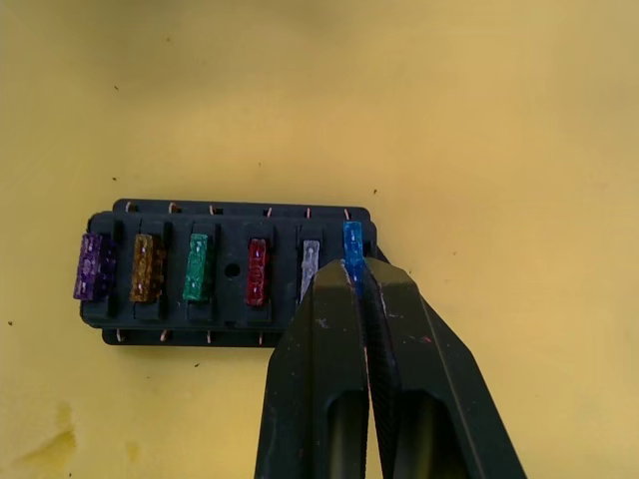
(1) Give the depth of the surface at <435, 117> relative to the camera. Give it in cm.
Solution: 15.9
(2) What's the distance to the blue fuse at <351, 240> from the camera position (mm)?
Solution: 112
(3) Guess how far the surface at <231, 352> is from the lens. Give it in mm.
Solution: 144
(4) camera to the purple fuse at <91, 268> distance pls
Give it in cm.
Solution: 11.8
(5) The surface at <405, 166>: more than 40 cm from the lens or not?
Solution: no
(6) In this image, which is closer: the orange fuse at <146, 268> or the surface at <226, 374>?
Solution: orange fuse at <146, 268>
